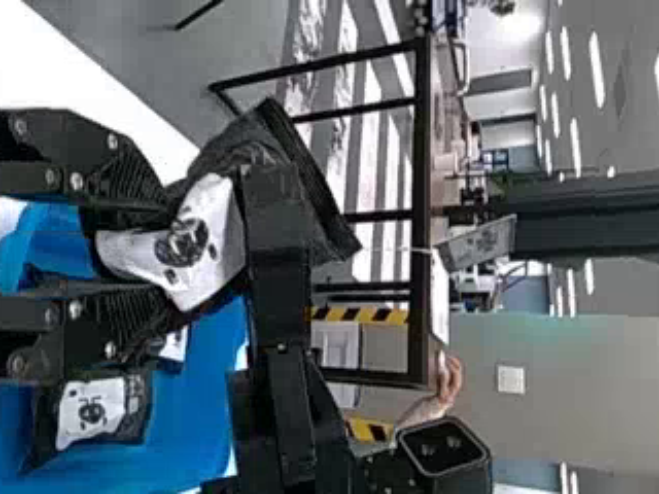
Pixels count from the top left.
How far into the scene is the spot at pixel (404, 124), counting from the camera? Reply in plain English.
Close to 6.15 m.

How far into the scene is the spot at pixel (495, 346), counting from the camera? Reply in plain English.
Close to 2.20 m.

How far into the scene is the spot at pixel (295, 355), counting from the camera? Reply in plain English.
Close to 0.20 m.

